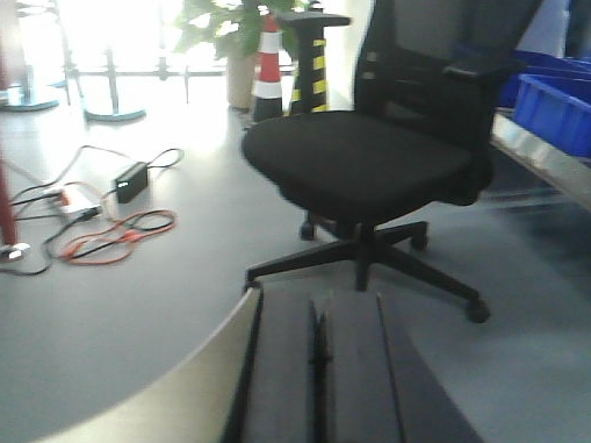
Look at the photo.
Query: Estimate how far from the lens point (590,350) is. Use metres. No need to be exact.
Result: It's roughly 1.43 metres from the lens.
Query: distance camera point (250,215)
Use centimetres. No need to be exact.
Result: I'd estimate 206 centimetres.
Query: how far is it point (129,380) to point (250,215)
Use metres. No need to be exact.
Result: Just about 0.86 metres.
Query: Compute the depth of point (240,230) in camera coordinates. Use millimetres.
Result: Roughly 1960 millimetres.
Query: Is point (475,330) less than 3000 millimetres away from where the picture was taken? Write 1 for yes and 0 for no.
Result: 1
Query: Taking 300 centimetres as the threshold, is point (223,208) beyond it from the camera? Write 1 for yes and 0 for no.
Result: 0
